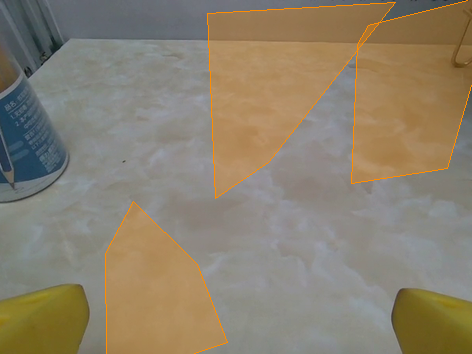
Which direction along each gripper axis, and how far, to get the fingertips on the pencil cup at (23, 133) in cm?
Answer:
13.7 left, 1.9 up and 11.8 forward
